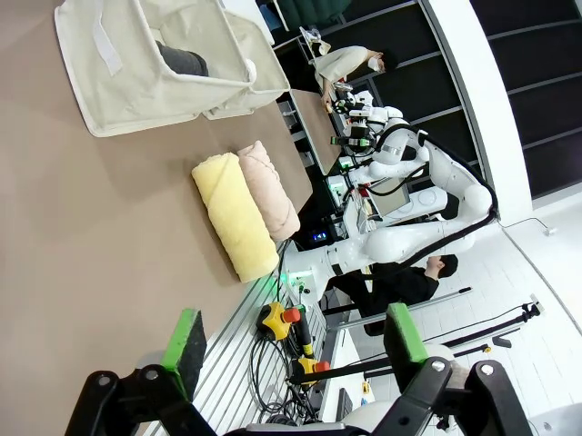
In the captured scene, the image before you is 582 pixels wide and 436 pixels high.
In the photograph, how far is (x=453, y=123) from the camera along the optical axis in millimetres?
3895

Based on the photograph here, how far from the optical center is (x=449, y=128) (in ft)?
12.90

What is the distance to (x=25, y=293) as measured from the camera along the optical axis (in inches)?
8.62

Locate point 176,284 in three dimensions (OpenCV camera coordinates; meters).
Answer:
(-0.151, 0.082, 0.416)

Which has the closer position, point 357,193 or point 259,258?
point 259,258

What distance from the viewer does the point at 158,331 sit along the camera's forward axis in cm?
36.0

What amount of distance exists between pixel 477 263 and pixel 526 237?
773 millimetres

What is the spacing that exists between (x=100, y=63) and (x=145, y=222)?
20.9cm

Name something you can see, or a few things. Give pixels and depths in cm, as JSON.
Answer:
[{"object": "off-white basket", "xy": [119, 91], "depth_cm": 32.3}, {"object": "pale yellow towel", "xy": [235, 213], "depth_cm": 51.9}, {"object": "dark grey towel", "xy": [183, 62], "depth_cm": 45.3}, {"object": "pinkish cream towel", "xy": [270, 190], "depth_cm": 67.5}]

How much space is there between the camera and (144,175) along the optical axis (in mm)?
419

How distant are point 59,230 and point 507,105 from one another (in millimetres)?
4659

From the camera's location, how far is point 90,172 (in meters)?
0.33

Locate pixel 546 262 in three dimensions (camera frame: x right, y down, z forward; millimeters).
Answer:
(2721, 412, 2728)

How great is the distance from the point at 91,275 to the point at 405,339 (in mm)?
310

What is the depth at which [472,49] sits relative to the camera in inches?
132.64

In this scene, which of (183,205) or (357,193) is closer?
(183,205)

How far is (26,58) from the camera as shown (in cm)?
25.9
